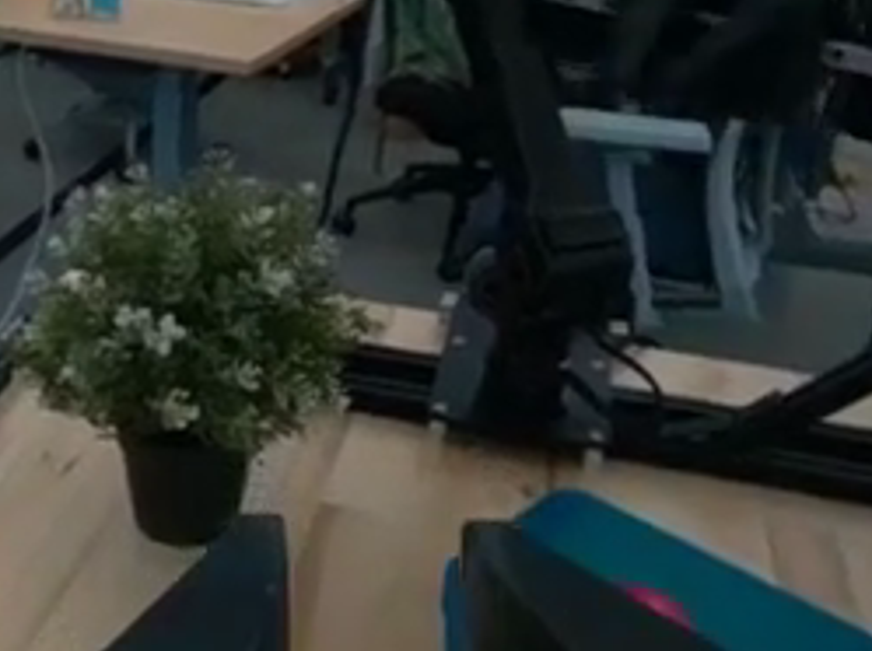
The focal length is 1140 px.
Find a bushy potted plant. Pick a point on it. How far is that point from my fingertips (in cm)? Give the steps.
Where the fingertips would meet: pixel (375, 580), depth ≈ 11.0 cm
Bushy potted plant: pixel (180, 316), depth ≈ 57.4 cm
Forward = object depth - fingertip depth = 57.4 - 11.0 = 46.4 cm
Right of the fingertips ≈ -5.6 cm
Down from the fingertips ≈ -5.2 cm
Total distance = sqrt(forward^2 + right^2 + down^2) = sqrt(46.4^2 + (-5.6)^2 + (-5.2)^2) = 47.0 cm
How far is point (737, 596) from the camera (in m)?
0.59
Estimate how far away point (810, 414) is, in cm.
76.6
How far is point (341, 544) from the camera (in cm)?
68.8
